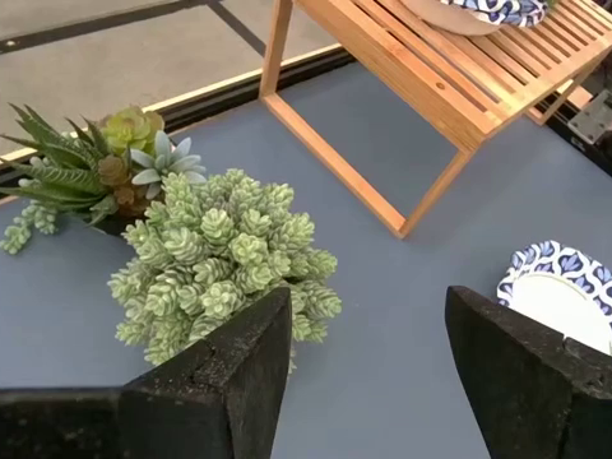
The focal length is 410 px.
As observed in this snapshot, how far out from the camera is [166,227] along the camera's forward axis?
0.285m

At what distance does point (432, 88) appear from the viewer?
0.350m

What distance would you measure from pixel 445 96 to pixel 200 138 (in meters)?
0.276

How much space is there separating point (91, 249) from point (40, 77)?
161.7cm

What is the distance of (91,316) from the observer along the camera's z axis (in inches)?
13.60

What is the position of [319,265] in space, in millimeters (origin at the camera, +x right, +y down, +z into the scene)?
(10, 27, 307)

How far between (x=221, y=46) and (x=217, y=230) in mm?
2010

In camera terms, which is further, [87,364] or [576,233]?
[576,233]

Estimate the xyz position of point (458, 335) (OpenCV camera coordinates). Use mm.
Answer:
(36, 25, 94)

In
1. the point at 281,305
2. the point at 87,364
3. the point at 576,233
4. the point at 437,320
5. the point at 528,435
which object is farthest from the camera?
the point at 576,233

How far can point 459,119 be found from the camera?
1.129 ft

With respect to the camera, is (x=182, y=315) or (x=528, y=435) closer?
(x=528, y=435)

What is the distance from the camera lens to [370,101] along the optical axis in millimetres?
605

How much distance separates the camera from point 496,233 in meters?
0.523

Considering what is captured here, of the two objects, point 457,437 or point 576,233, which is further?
point 576,233

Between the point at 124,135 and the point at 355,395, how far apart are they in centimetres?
29.7

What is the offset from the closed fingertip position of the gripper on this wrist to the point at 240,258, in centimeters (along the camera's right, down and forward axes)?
(-5.6, -0.3, 14.2)

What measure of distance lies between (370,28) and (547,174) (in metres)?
0.415

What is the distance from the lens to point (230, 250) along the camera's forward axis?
26.7cm

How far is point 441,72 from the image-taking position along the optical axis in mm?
371

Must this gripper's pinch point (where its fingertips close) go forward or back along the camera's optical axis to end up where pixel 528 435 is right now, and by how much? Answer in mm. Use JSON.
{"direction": "back", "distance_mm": 42}

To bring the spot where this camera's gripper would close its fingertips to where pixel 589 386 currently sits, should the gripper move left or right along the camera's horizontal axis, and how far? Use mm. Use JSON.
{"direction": "right", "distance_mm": 22}

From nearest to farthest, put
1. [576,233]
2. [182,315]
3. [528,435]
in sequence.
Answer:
[528,435] < [182,315] < [576,233]

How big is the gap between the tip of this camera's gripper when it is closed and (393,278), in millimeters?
348

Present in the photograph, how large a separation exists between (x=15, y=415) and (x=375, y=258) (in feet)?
1.415

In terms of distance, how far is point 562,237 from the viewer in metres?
0.549

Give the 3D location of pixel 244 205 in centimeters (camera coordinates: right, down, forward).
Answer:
(-4.2, -1.6, 28.6)
